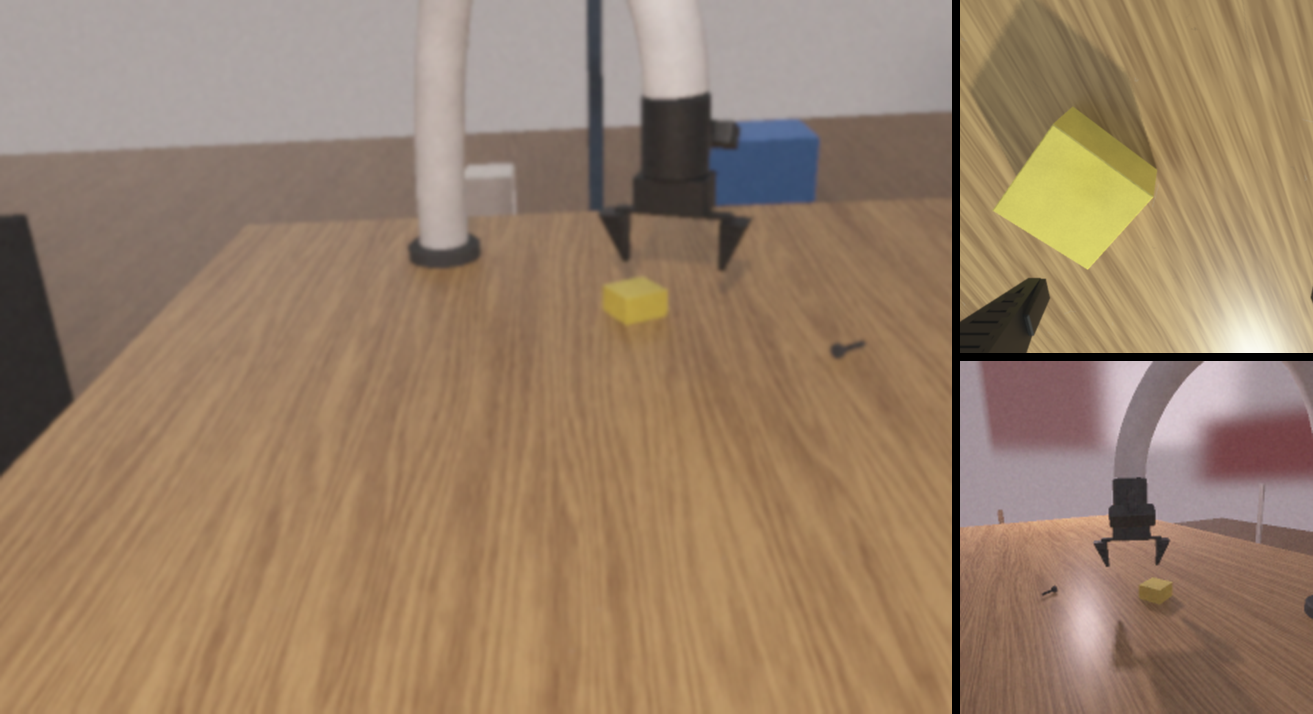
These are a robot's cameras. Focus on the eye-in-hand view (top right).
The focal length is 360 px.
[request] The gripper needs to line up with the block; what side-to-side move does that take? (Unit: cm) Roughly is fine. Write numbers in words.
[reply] left by four centimetres
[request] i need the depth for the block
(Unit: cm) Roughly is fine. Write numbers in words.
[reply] fourteen centimetres
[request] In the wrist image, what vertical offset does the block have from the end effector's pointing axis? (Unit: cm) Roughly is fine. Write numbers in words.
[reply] up by two centimetres
